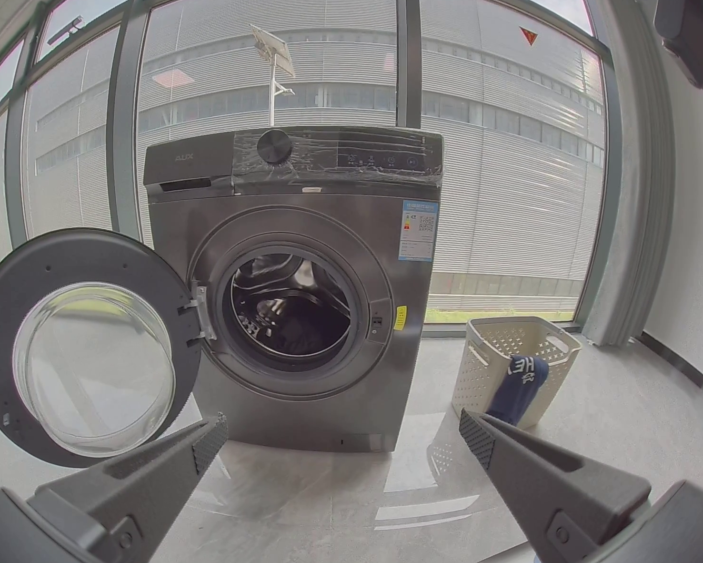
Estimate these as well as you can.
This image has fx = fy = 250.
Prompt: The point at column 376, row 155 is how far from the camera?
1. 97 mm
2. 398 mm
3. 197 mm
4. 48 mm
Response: 2.

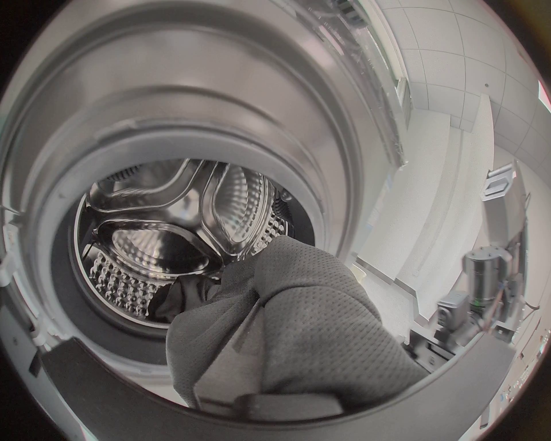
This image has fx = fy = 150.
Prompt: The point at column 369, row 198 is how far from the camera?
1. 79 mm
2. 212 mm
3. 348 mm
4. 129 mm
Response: 2.

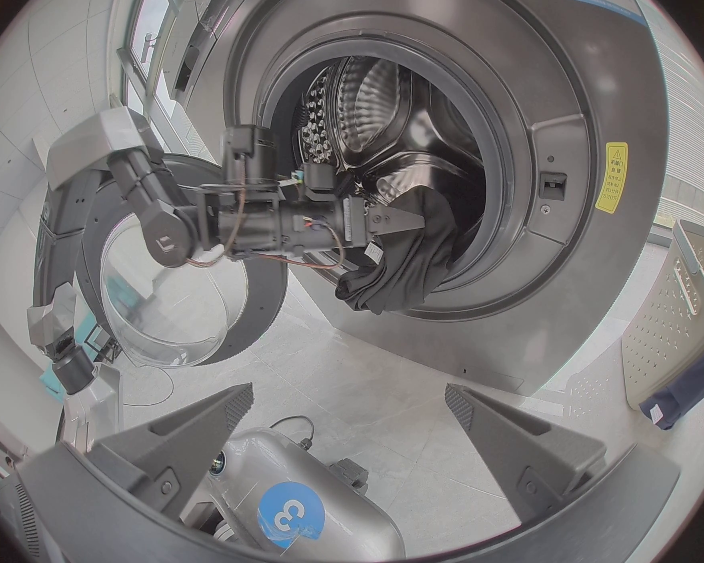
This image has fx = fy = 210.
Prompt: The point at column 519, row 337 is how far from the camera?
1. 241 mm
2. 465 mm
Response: 1.

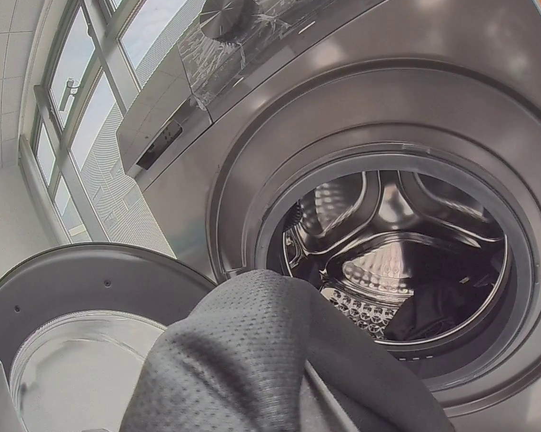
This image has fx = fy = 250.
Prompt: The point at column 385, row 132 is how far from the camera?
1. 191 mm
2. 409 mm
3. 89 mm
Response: 1.

